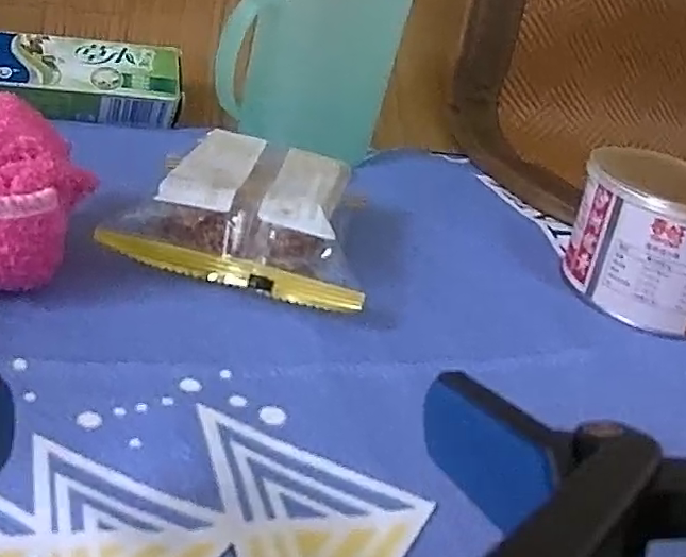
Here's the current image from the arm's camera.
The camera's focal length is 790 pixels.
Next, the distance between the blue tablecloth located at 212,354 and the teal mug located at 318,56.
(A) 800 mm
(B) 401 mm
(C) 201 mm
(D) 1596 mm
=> C
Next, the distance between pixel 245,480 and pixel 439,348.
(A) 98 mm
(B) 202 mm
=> A
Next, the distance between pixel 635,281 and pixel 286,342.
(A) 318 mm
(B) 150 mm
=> B
